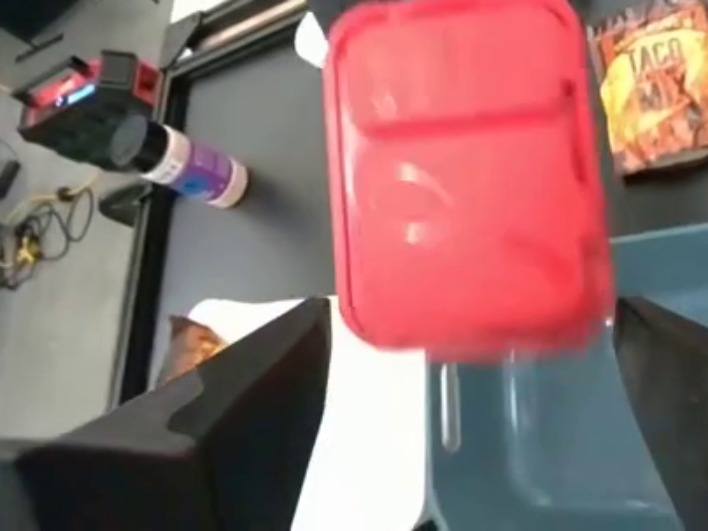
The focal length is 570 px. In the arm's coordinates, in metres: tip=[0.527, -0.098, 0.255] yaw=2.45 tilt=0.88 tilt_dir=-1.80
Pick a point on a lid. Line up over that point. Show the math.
Lid: at (468, 163)
Spot straight below the gripper: (476, 319)
Gap right in the image ≈ 0.008 m
Gap up in the image ≈ 0.021 m
Image right, in the arm's axes = (cos(yaw), sin(yaw)) = (cos(2.45), sin(2.45)) = (-0.770, 0.638)
Image up, in the arm's axes = (-sin(yaw), cos(yaw)) = (-0.638, -0.770)
Move = gap right · image right + gap up · image up = 0.008 · (-0.770, 0.638) + 0.021 · (-0.638, -0.770) = (-0.020, -0.011) m
Goal = tip + move = (0.527, -0.098) + (-0.020, -0.011) = (0.507, -0.109) m
Length of the move = √((-0.020)² + (-0.011)²) = 0.023 m
Already lined up (within 0.02 m)? 0.023 ≥ 0.02, so no
